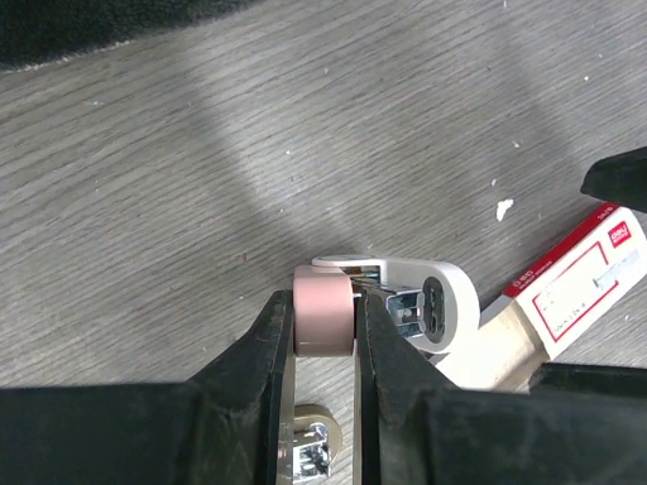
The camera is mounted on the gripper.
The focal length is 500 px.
[request] Taking depth into account, what's the distance between the stapler at column 430, row 306 and the desk at column 177, row 195?
[reply] 3.7 in
[request] Judging from the image, how far is the spot at column 302, row 48 from the box at column 581, row 277?
[reply] 6.1 in
[request] Which is closer: the spot at column 161, row 195, the box at column 581, row 277?
[reply] The spot at column 161, row 195
[request] Which object has the greater depth, the stapler at column 430, row 306 or the spot at column 369, row 89?
[reply] The spot at column 369, row 89
